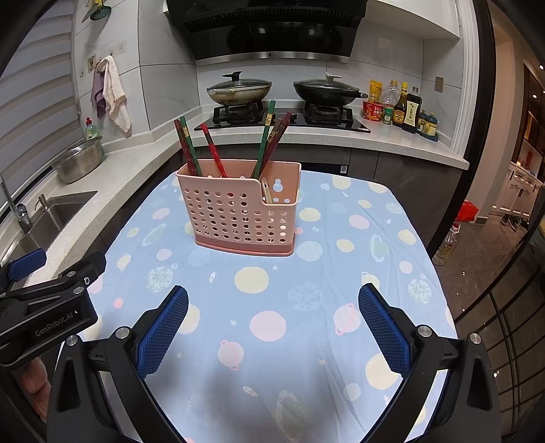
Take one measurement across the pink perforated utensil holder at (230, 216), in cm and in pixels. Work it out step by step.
Actual span ≈ 15.9 cm
Edges: (233, 252), (239, 159)
Apparent span = √((239 − 233)² + (252 − 159)²) = 93 px
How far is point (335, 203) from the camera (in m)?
0.474
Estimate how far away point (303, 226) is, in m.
0.418
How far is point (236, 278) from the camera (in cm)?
32.6
